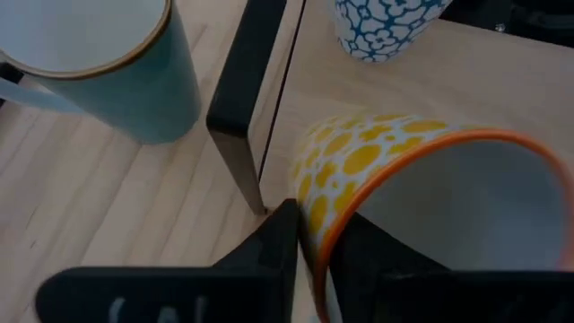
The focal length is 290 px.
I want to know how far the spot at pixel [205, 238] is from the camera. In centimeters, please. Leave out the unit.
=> 23.4
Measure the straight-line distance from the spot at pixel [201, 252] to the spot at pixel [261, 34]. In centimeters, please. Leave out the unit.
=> 19.3
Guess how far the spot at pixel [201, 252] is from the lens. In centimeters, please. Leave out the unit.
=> 23.0
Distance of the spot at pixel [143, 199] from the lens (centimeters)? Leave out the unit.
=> 24.0
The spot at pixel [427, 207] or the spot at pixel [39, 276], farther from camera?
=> spot at pixel [39, 276]
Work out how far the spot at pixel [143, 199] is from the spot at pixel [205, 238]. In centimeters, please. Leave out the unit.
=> 6.2
